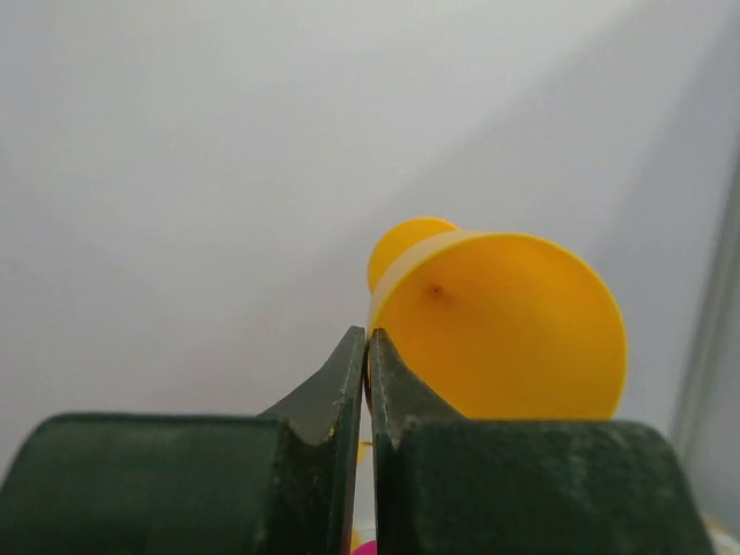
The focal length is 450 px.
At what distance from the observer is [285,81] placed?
0.500m

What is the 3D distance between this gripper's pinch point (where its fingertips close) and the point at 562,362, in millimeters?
72

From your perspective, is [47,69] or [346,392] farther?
[47,69]

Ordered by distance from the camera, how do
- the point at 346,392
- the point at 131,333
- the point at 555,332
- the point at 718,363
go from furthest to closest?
the point at 718,363, the point at 131,333, the point at 555,332, the point at 346,392

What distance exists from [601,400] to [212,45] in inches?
19.60

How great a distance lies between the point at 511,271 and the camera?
6.82 inches

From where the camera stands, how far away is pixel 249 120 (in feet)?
1.629

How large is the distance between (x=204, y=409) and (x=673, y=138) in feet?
2.552

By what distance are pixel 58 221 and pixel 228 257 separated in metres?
0.174

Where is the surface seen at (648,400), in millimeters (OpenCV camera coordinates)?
(498, 211, 806)

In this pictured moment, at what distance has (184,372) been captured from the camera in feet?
1.790

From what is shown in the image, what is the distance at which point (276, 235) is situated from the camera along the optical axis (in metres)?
0.535

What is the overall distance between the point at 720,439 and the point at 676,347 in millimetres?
162

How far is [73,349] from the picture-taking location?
19.74 inches

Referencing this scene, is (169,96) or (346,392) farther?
(169,96)

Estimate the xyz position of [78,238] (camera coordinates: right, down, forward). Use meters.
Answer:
(-0.314, -0.048, 0.473)

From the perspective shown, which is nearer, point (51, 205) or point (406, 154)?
point (51, 205)

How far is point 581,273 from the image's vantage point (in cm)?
14.4

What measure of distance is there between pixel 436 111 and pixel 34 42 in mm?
424

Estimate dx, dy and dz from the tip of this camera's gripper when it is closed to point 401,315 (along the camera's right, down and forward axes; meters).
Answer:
(0.017, -0.004, 0.062)

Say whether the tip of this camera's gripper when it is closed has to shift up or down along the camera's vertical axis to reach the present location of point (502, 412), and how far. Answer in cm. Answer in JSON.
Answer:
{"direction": "down", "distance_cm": 3.0}

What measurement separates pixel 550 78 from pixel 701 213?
1.199 ft

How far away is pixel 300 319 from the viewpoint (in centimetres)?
57.0

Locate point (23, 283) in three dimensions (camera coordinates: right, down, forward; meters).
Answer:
(-0.369, 0.000, 0.469)

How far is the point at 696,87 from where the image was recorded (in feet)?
2.177

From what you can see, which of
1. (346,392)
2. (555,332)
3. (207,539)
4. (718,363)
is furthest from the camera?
(718,363)

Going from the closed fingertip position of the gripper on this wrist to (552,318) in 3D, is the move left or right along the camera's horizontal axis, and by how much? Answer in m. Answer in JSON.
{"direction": "right", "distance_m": 0.069}
